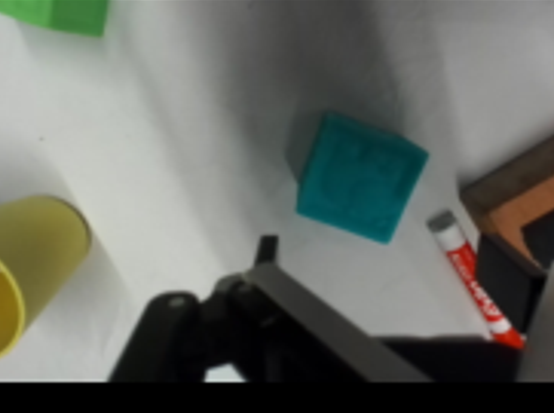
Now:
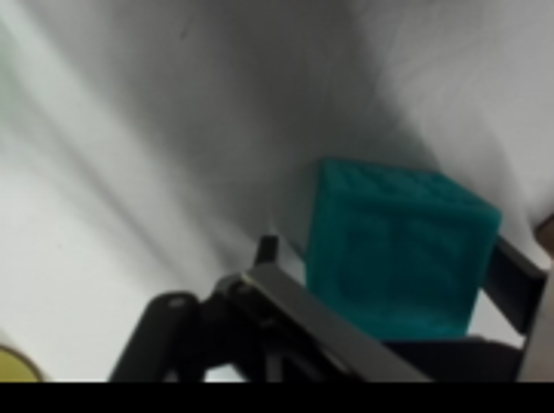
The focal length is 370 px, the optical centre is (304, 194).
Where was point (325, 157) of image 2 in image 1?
[328, 110]
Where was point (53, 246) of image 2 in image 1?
[125, 136]
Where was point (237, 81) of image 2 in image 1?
[279, 45]
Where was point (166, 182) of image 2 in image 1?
[215, 105]
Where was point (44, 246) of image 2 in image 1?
[118, 135]
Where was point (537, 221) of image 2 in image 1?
[462, 184]
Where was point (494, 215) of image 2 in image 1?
[423, 155]
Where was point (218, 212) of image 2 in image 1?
[247, 134]
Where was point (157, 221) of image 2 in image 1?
[202, 133]
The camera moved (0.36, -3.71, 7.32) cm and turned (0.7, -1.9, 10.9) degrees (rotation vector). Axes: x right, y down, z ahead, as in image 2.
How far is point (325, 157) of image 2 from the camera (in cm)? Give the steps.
Same point in image 1: (328, 110)
Lens distortion: small
With the camera's turn undone = (328, 110) rotated by (-0.7, 1.9, -10.9) degrees = (324, 110)
Shift in y = 110 - 157 = -47 px
Pixels from centre = 110 - 194 = -84 px
Depth = (focal length * move down - pixels from centre * move ahead) / shift = (370 * (-3.71) - (-84) * 7.32) / (-47) = (-1372.7 - (-614.88)) / (-47) = -757.82 / (-47) = 16.1 cm
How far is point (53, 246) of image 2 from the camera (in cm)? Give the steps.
Same point in image 1: (125, 136)
Lens distortion: small
With the camera's turn undone = (125, 136) rotated by (-0.7, 1.9, -10.9) degrees = (133, 175)
Shift in x = 133 - 53 = 80 px
Pixels from centre = 133 - 304 = -171 px
Depth = (focal length * move right - pixels from centre * move ahead) / shift = (370 * 0.36 - (-171) * 7.32) / 80 = (133.2 - (-1251.72)) / 80 = 1384.92 / 80 = 17.3 cm
